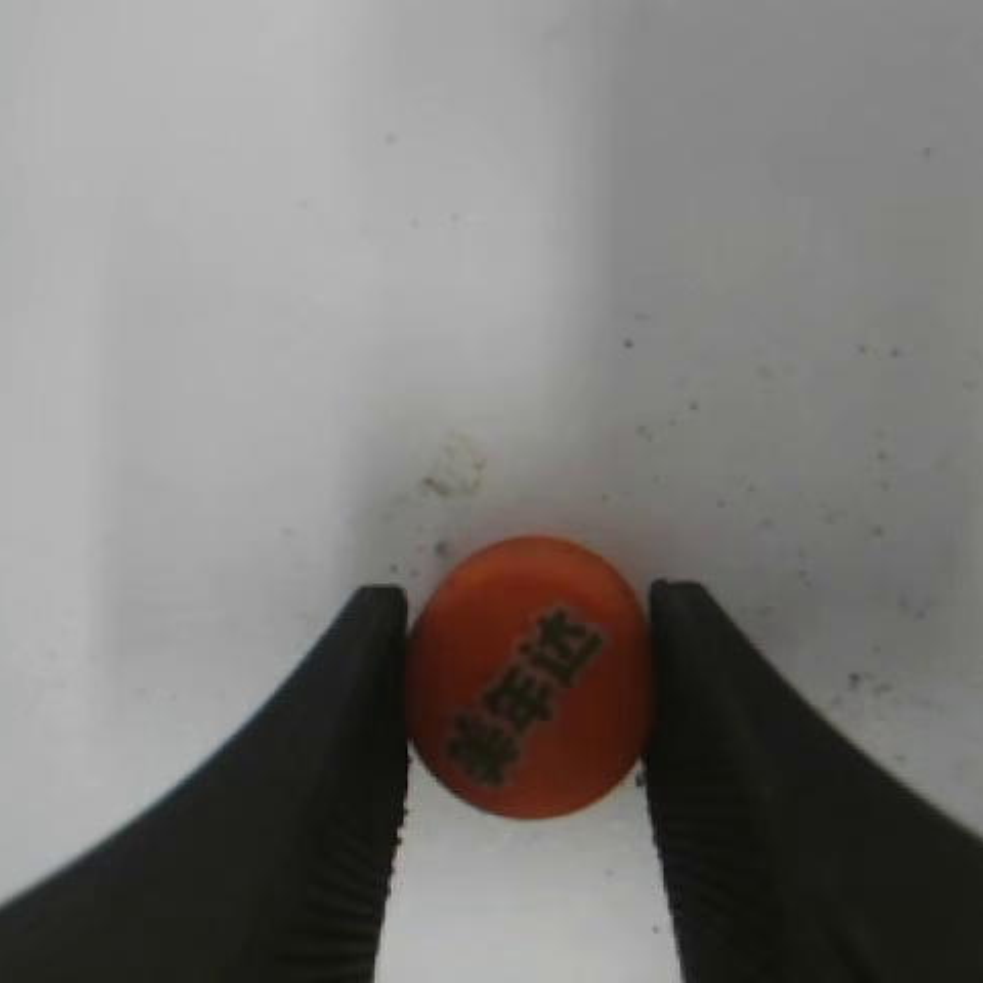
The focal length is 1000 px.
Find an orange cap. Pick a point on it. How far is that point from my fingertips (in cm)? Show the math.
Where the fingertips would meet: pixel (531, 663), depth ≈ 12.1 cm
Orange cap: pixel (529, 646), depth ≈ 10.7 cm
Forward = object depth - fingertip depth = 10.7 - 12.1 = -1.4 cm
Right of the fingertips ≈ 0.0 cm
Down from the fingertips ≈ -0.5 cm
Distance = √(forward² + right² + down²) = √((-1.4)² + 0.0² + (-0.5)²) = 1.5 cm
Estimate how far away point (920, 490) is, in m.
0.112
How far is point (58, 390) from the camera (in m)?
0.124
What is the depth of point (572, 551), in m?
0.112
